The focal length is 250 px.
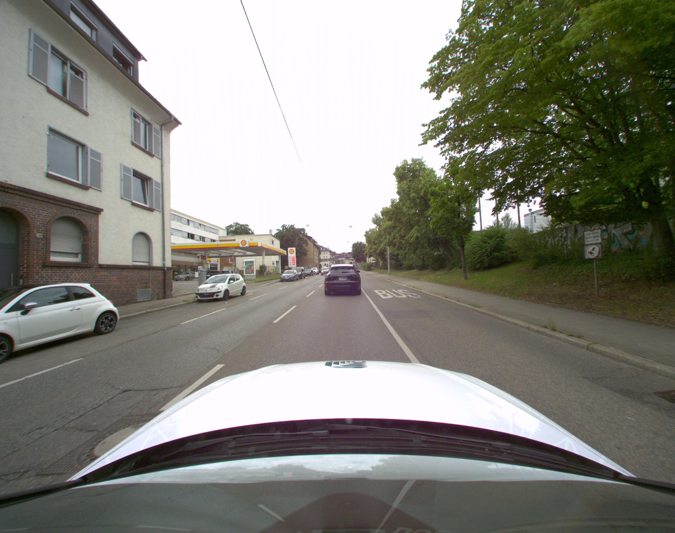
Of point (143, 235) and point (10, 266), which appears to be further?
point (143, 235)

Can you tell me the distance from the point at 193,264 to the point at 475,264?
160 ft

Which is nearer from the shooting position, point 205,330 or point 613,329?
point 613,329

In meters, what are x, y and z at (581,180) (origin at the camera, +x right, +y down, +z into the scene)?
(5.80, -2.02, 6.11)

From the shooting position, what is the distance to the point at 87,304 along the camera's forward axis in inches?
259

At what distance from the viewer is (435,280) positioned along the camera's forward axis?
18.2 m

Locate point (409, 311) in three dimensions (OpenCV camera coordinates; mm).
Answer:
(2226, 1511, 8403)

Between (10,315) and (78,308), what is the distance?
4.15ft

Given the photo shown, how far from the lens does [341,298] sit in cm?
1226

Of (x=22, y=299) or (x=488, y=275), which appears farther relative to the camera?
(x=488, y=275)

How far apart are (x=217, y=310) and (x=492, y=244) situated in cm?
1727

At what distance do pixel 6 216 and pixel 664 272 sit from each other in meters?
20.5

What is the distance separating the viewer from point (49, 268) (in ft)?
29.5

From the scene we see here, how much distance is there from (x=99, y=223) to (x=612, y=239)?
906 inches

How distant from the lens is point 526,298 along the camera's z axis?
29.2 ft

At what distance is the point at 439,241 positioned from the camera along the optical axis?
23483 mm

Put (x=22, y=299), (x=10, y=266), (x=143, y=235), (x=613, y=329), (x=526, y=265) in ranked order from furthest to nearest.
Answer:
(x=526, y=265)
(x=143, y=235)
(x=10, y=266)
(x=22, y=299)
(x=613, y=329)

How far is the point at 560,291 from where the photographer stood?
876 centimetres

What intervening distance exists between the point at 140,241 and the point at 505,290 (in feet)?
58.8

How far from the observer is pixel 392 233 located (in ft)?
99.7

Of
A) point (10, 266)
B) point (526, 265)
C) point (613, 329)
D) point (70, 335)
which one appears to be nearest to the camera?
point (613, 329)

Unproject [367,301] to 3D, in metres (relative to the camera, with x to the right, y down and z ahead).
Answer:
(1.09, 1.55, 10.88)

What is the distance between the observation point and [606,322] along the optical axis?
18.0 ft
